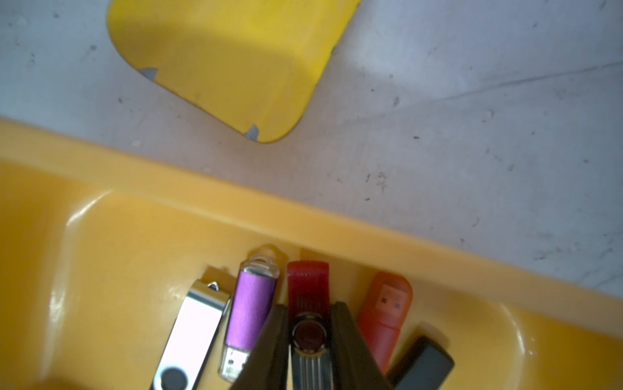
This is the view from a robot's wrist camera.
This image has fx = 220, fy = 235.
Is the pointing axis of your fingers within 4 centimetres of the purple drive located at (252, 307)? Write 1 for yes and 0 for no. 1
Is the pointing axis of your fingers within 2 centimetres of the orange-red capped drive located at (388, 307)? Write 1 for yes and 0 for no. 0
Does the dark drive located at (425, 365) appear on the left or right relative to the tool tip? Right
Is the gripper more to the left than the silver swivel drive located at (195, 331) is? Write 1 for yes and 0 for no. 0
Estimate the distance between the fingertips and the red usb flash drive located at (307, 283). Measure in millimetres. 20 millimetres
